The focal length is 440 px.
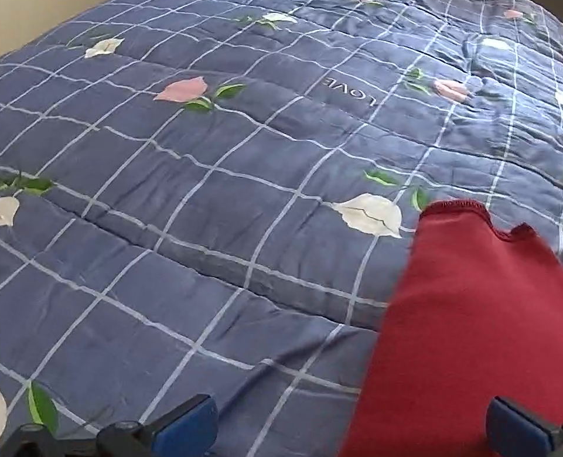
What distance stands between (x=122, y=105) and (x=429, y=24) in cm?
51.1

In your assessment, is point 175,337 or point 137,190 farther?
point 137,190

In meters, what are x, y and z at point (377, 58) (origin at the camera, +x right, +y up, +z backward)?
(0.111, 0.214, -0.505)

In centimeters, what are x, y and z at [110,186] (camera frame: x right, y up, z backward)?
(-12.8, 3.5, -30.8)

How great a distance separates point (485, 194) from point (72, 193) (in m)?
0.32

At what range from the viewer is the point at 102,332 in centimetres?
23.0

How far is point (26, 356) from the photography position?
0.21m

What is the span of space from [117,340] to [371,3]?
0.66m

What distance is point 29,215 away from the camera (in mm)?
284

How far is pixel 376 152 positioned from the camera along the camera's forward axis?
1.212 ft

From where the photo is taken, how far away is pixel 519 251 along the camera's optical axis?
243mm

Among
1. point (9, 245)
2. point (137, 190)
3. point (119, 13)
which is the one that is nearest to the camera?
point (9, 245)

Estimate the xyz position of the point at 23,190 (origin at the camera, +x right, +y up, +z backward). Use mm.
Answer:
(-205, 37, -300)

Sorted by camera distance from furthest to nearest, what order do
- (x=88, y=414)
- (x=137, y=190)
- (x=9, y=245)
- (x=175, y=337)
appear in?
(x=137, y=190), (x=9, y=245), (x=175, y=337), (x=88, y=414)

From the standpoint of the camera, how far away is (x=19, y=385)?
19.8 centimetres

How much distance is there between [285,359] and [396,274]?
9.3 centimetres

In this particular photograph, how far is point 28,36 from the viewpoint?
114.3cm

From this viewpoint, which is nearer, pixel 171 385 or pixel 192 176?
pixel 171 385

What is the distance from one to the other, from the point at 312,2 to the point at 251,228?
498 millimetres

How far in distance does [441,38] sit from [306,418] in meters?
0.60

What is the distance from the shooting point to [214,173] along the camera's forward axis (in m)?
0.33

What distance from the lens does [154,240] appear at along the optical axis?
0.28 meters

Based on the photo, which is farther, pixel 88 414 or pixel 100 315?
pixel 100 315
